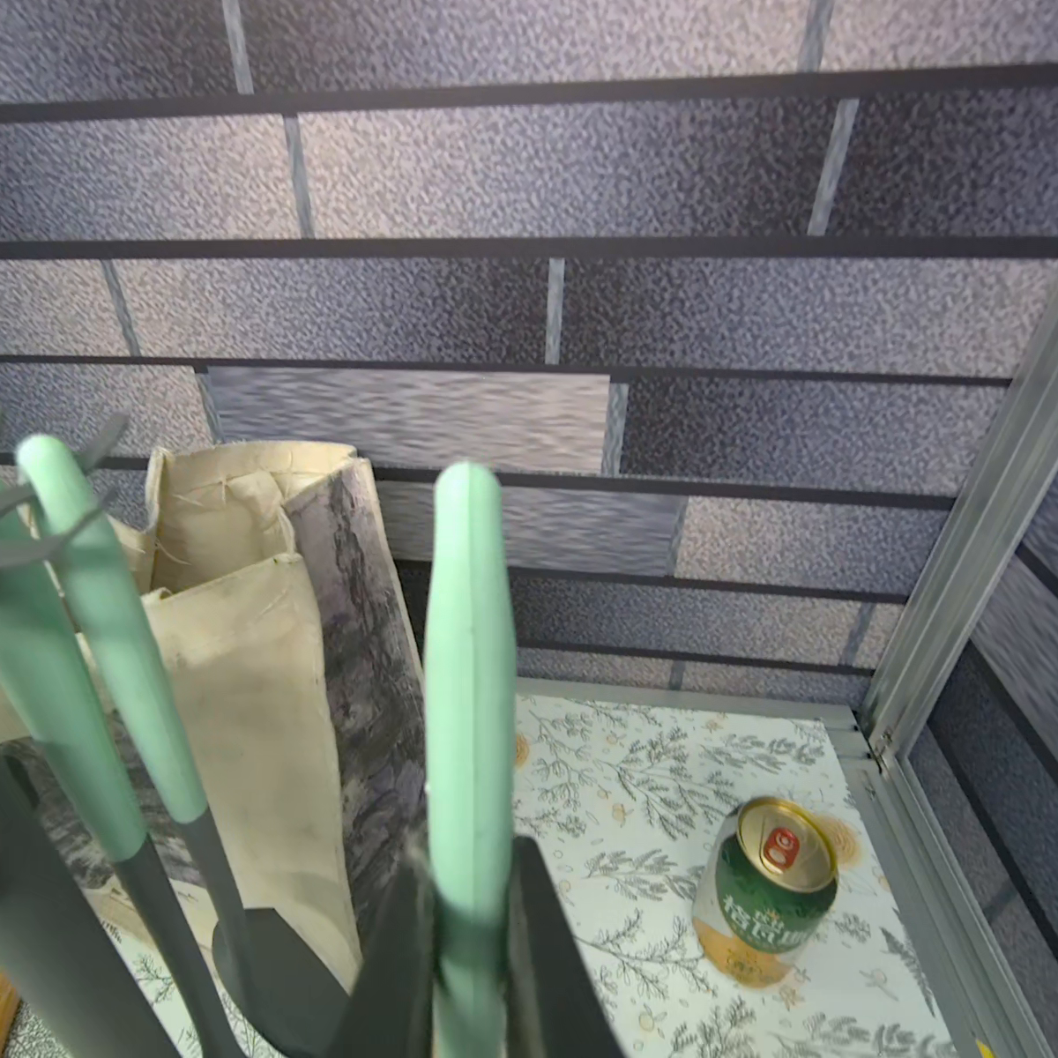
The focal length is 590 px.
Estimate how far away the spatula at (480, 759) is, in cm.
8.1
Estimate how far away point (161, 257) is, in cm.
46.5
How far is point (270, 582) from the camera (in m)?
0.262
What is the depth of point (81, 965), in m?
0.140
